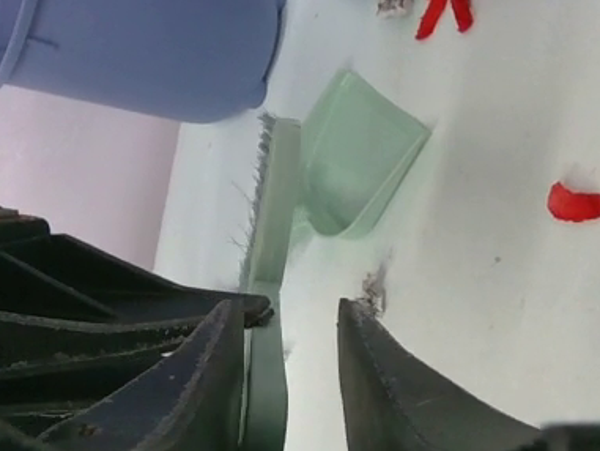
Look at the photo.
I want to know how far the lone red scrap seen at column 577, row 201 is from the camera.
Around 37.6 cm
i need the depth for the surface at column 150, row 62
Around 61.9 cm
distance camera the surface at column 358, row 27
Around 58.9 cm
